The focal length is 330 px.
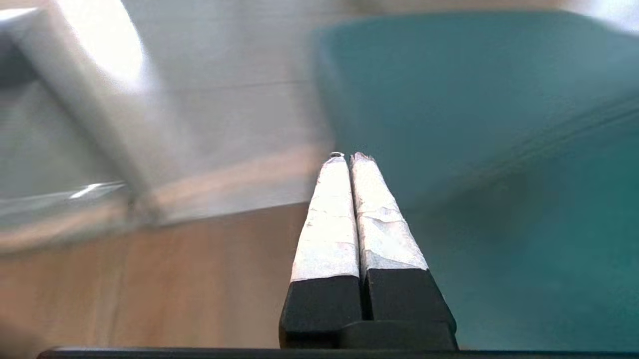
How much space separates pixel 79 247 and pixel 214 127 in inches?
21.90

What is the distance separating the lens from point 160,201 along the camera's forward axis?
0.968 metres

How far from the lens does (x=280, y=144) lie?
1141mm

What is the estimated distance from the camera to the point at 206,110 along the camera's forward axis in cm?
120.9

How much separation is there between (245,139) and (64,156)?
578 mm

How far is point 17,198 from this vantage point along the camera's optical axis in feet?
3.037

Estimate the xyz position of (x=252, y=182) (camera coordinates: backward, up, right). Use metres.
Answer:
(-1.029, 0.001, -0.218)

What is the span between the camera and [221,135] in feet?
3.778

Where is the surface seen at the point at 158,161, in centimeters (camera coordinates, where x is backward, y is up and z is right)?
(-106.4, 7.2, -54.1)

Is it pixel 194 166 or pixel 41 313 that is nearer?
pixel 41 313

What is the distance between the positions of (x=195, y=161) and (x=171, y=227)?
25.2cm

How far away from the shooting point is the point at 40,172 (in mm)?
987

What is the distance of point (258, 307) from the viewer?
793mm

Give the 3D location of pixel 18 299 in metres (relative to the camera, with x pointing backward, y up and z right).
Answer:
(-0.755, -0.276, -0.718)

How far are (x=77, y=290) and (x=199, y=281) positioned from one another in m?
0.289

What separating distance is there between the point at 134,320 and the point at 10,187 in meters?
0.605

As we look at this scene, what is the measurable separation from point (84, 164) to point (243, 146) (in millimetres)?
505

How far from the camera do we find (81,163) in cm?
102.9

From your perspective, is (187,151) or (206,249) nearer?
(206,249)

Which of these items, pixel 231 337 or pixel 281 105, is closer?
pixel 231 337

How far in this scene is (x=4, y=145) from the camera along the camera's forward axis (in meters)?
1.035
